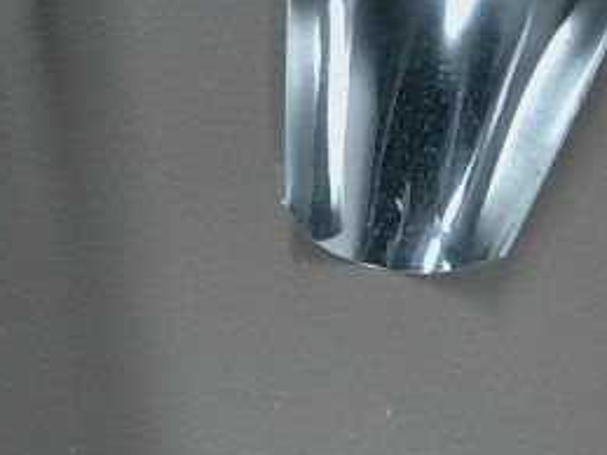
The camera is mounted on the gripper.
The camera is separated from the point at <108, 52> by 34.4 cm.
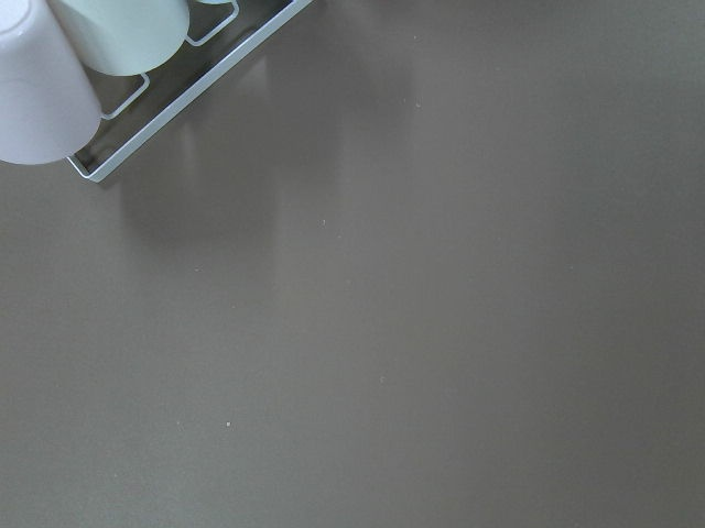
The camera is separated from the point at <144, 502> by 37.9 cm.
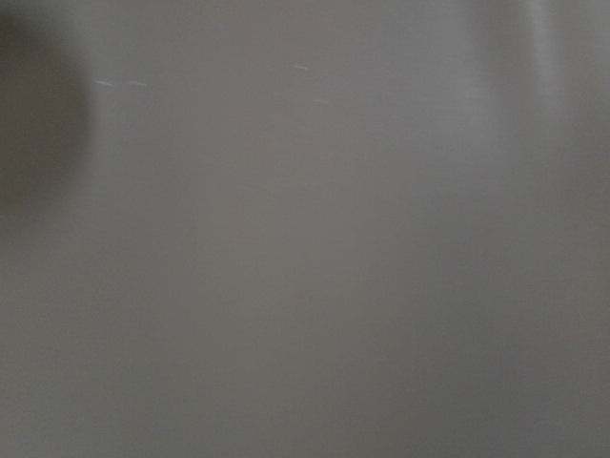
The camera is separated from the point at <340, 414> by 30.7 cm.
